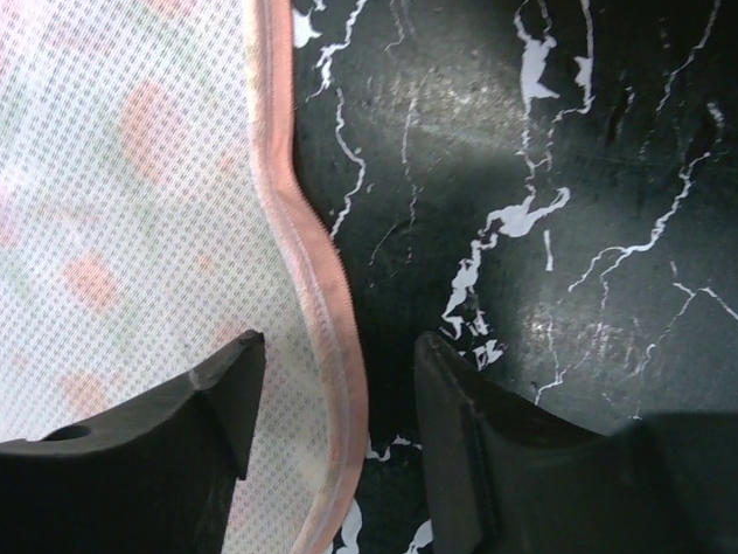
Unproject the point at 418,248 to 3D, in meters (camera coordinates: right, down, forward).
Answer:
(0.014, -0.008, 0.148)

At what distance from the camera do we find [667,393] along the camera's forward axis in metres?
0.143

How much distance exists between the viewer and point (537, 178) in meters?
0.138

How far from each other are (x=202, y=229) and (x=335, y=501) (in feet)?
0.325

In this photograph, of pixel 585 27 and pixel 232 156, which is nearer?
pixel 585 27

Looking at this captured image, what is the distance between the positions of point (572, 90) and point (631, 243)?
44 millimetres

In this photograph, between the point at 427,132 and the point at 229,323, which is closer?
the point at 427,132

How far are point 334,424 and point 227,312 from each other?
0.163ft

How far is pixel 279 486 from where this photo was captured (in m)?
0.170

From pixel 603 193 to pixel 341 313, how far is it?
80 millimetres

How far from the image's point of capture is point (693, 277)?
13.6 cm

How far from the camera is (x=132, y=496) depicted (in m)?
0.060

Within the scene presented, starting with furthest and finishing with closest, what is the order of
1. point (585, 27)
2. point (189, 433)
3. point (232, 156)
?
point (232, 156) > point (585, 27) > point (189, 433)

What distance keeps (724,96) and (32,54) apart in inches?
7.75

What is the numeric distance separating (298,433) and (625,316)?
106mm

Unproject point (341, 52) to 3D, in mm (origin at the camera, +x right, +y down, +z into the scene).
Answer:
(-8, -62, 141)

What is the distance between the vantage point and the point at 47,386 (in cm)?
17.9

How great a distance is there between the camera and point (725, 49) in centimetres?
12.5

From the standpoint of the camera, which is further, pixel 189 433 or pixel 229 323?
pixel 229 323

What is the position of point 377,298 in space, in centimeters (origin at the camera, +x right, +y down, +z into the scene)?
(0.3, 0.7, 15.3)

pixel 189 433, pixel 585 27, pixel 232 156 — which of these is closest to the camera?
pixel 189 433

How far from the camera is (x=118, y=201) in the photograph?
16.1cm

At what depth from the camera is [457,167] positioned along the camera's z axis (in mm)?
142
